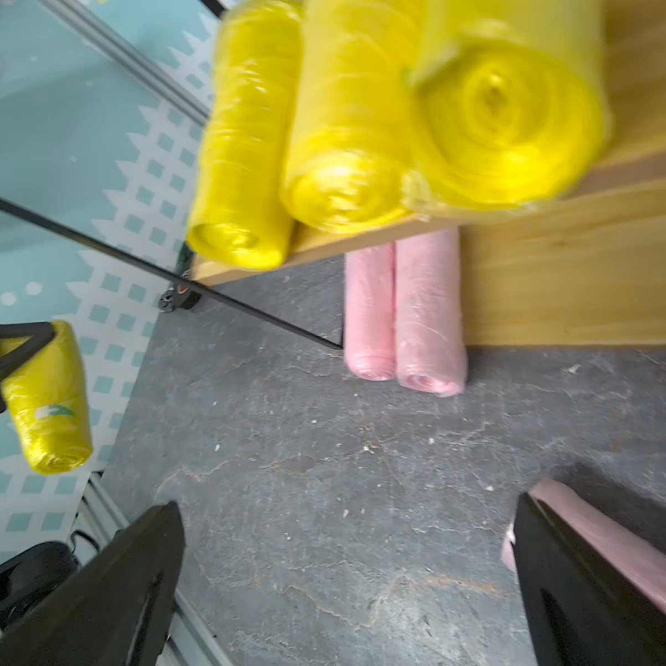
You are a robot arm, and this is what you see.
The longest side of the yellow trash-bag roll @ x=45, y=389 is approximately 10 cm.
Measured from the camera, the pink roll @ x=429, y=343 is 26 cm away.
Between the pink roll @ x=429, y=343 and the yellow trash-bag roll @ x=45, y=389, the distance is 34 cm.
